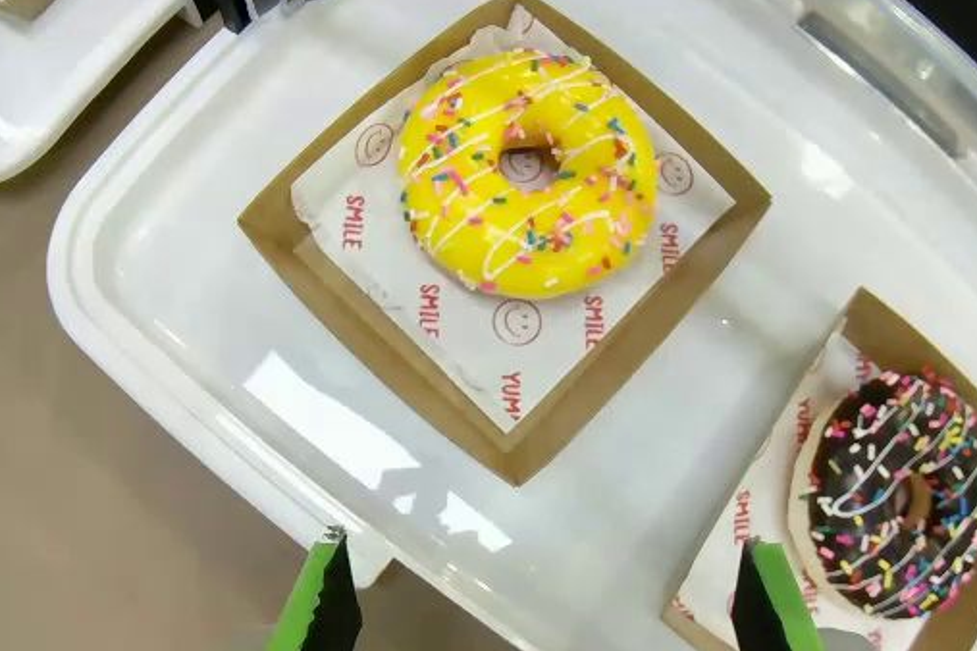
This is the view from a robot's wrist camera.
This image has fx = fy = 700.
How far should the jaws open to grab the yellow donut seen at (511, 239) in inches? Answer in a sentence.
The physical width of the yellow donut seen at (511, 239) comes out to 3.5 inches.

